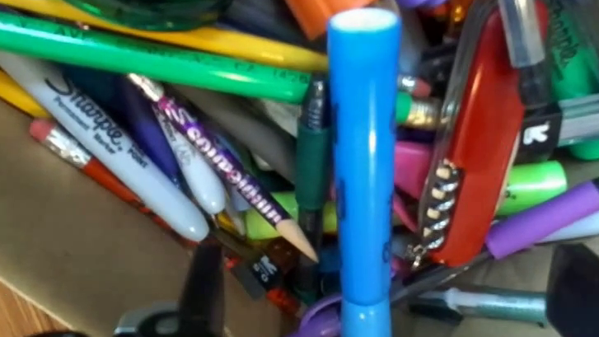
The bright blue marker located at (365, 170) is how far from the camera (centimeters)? ~16.8 cm
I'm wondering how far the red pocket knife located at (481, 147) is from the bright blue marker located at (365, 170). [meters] ~0.037 m
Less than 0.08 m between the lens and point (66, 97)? No
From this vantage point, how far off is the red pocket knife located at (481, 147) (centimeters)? ~17.8 cm
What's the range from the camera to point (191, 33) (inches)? ~6.3 in
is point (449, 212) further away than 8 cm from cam Yes
